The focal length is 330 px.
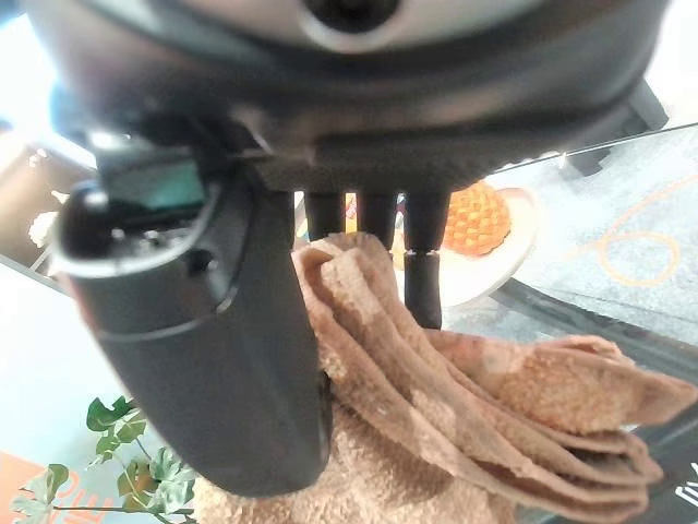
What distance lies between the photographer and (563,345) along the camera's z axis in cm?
10.1

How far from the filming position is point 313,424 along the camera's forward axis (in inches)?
2.94

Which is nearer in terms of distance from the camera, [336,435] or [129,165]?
[129,165]

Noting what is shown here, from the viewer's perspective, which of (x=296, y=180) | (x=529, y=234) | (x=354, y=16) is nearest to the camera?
(x=354, y=16)

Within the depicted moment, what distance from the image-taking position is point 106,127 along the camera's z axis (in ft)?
0.156

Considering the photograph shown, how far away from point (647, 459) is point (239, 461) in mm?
112

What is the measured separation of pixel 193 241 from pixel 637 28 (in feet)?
0.220

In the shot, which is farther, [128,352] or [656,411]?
[656,411]

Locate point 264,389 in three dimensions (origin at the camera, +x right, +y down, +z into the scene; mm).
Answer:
(-16, 22, 62)

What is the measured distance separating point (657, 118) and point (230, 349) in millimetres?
1012

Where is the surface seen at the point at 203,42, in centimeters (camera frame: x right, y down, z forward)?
(-1.8, -2.8, 4.1)

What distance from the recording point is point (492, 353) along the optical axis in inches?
3.81

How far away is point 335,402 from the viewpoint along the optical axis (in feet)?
0.269

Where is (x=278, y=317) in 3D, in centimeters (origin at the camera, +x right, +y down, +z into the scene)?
(-1.3, 0.9, 6.3)

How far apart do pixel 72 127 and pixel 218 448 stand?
60 millimetres

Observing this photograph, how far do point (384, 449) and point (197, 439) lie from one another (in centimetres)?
4.7

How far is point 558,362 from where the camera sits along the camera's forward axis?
0.309ft

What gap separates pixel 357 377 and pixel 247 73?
0.211 ft

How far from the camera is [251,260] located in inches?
2.18

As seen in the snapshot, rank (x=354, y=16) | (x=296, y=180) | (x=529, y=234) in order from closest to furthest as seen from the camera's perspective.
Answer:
1. (x=354, y=16)
2. (x=296, y=180)
3. (x=529, y=234)

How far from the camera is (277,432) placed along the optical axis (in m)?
0.068

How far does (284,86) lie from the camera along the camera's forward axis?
0.045m

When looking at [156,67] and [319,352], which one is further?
[319,352]
